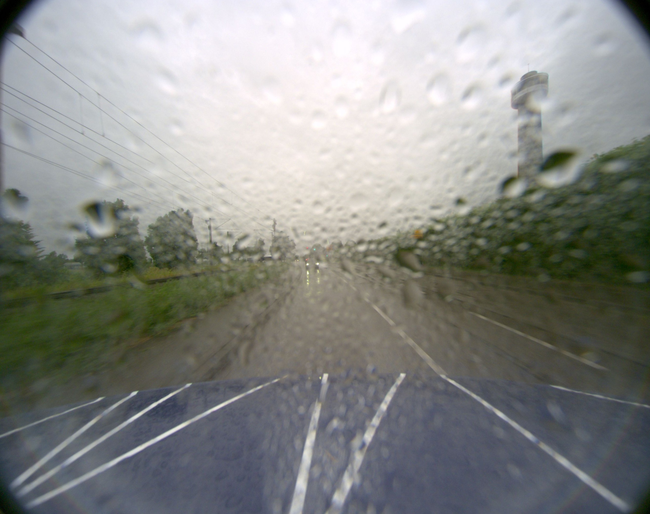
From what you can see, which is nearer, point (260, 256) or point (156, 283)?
point (156, 283)

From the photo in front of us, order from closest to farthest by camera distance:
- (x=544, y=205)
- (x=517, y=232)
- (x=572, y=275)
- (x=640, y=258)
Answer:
(x=640, y=258), (x=572, y=275), (x=544, y=205), (x=517, y=232)

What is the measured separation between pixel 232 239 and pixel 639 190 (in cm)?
4966

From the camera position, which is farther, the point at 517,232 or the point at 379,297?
the point at 517,232

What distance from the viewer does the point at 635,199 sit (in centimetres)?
615

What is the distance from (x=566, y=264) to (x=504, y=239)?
9.63 ft

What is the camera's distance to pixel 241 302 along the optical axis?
321 inches

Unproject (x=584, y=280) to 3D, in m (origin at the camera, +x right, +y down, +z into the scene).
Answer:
(9.23, 0.75, 8.16)

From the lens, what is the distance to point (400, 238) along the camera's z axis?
26.9m

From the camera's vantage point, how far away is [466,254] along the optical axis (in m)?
15.3

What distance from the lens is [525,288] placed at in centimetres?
1065

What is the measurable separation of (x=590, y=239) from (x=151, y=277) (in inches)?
1019

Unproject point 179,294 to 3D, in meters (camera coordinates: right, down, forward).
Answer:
(-4.28, 1.03, 6.66)

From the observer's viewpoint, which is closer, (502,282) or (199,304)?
(199,304)

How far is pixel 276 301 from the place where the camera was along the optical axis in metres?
8.37

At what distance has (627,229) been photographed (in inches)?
261

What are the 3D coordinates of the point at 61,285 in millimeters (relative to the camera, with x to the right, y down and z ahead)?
(-14022, 1358, 12090)

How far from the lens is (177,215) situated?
33331 millimetres

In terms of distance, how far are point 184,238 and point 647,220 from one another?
39.1 meters

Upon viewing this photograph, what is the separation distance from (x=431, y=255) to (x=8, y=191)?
96.9ft

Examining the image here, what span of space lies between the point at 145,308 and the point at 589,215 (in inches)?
510

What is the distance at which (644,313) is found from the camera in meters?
6.49

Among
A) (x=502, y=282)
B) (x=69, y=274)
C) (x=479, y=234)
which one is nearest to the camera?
(x=502, y=282)
